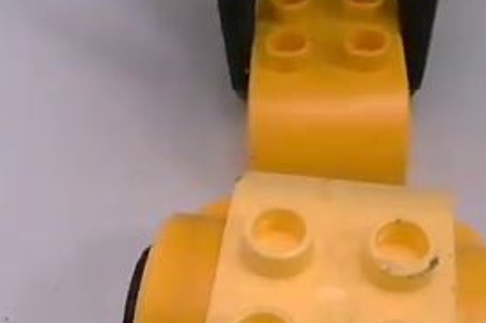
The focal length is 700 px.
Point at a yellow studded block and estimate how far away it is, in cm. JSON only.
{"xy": [332, 322], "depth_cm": 8.7}
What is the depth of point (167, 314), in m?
0.097
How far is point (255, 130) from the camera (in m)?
0.135
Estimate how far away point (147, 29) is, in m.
0.181
